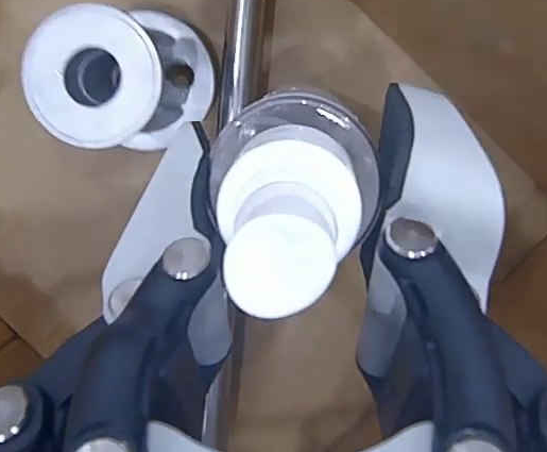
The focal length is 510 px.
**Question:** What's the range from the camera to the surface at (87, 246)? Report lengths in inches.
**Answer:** 9.8 inches

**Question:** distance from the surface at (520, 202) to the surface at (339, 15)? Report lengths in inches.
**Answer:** 4.6 inches

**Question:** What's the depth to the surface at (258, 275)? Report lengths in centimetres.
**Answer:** 8.0 centimetres

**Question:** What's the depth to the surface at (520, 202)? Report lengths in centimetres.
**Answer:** 22.7 centimetres

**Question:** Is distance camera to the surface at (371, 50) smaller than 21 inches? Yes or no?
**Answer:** Yes

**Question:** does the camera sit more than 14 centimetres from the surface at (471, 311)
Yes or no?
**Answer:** No

